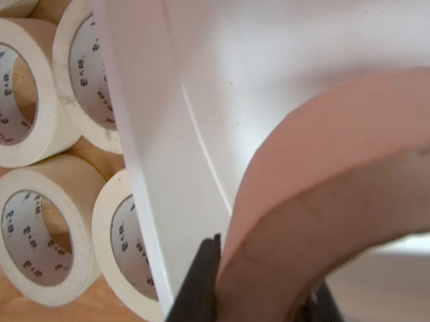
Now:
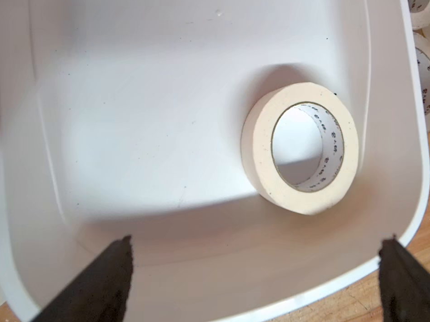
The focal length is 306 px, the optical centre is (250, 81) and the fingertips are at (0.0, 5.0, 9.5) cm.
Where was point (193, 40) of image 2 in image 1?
[386, 7]
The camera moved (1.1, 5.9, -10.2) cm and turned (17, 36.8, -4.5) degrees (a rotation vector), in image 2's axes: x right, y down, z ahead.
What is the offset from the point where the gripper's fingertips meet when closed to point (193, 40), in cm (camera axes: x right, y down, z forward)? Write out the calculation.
Match in image 1: (386, 7)
Lens distortion: small
With the camera's turn undone = (386, 7) rotated by (-17, -36.8, 4.5) degrees = (180, 106)
Shift in y = 106 - 40 = 66 px
Pixels from centre = 106 - 81 = 25 px
Depth = (focal length * move down - pixels from centre * move ahead) / shift = (306 * 5.9 - 25 * (-10.2)) / 66 = (1805.4 - (-255)) / 66 = 2060.4 / 66 = 31.2 cm
Right of the camera ~ -5.8 cm
Down from the camera ~ -3.9 cm
From the fingertips = (right, down, depth) - fingertips = (-5.8, -3.9, 31.2) - (0.0, 5.0, 9.5) = (-5.8, -8.9, 21.7) cm
Is that point where the fingertips would close? no
